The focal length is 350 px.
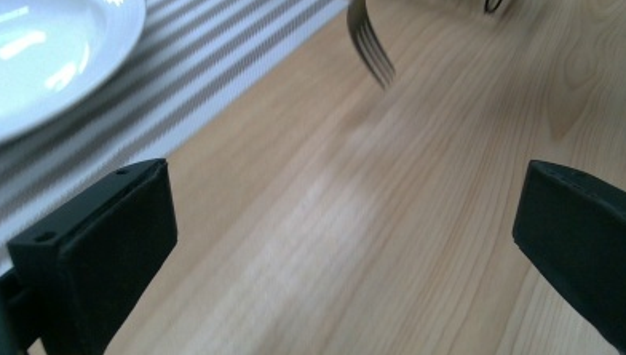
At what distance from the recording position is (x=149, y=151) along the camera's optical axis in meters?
0.22

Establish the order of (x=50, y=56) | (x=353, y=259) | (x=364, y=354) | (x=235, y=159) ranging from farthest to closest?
1. (x=50, y=56)
2. (x=235, y=159)
3. (x=353, y=259)
4. (x=364, y=354)

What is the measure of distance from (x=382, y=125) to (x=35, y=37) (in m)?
0.27

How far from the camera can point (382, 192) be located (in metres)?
0.20

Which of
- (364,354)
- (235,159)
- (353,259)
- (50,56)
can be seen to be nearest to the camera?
(364,354)

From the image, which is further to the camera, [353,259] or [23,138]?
[23,138]

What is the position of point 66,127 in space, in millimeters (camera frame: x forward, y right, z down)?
(228, -160, -33)

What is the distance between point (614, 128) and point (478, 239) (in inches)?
5.39

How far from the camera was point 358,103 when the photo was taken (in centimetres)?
24.0

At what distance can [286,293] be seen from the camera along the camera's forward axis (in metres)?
0.17

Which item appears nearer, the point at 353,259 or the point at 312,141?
the point at 353,259

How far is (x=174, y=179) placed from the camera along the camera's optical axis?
205 millimetres

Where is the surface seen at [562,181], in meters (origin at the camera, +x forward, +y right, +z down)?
(0.069, 0.052, 0.001)

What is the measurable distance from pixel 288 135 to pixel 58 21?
0.691 feet

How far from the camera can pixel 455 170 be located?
0.686ft

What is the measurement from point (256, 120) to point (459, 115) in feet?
0.45

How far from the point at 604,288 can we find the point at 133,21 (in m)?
0.27

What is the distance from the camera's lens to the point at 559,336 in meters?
0.16

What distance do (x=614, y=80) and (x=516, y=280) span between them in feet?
0.63

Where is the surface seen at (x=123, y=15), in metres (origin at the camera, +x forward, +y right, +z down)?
(0.241, -0.131, -0.112)

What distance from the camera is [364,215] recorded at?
0.19m

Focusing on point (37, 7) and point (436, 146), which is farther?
point (37, 7)

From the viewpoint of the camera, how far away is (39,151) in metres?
0.22
